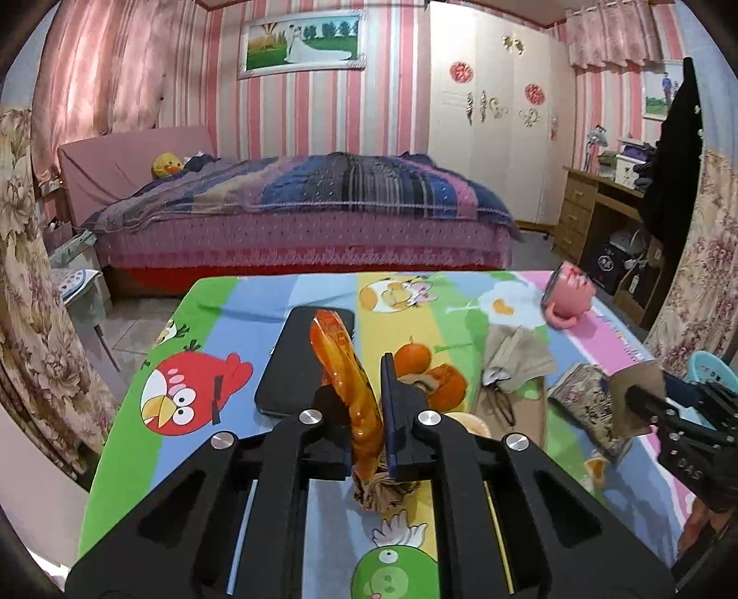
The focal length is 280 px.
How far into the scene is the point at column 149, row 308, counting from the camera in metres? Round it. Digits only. 1.14
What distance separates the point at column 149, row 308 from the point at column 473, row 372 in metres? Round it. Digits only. 1.51
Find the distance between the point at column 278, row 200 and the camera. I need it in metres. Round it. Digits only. 1.01
